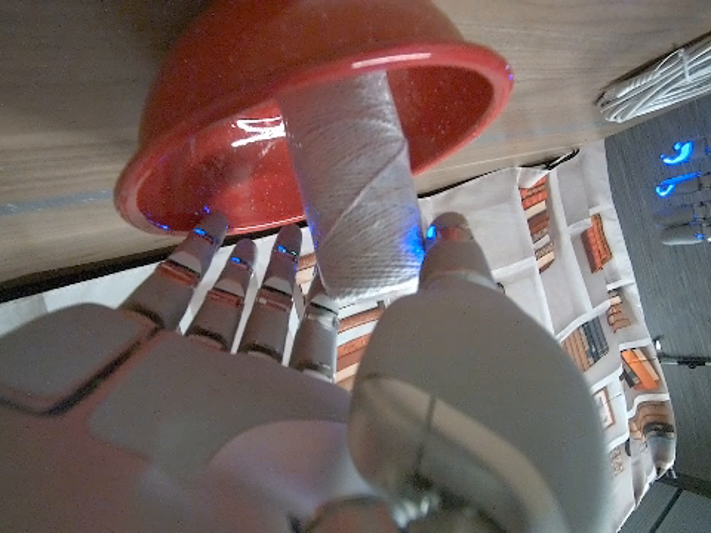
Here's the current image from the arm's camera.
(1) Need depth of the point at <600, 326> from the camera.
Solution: The camera is 885 millimeters from the point at <600, 326>.
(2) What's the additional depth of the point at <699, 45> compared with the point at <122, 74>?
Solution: Just about 205 millimeters.
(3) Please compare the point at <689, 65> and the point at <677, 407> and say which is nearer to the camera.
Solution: The point at <689, 65>, by the look of it.
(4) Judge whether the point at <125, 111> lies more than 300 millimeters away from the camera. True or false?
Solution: false
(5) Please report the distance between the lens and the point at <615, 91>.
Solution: The depth is 372 millimeters.
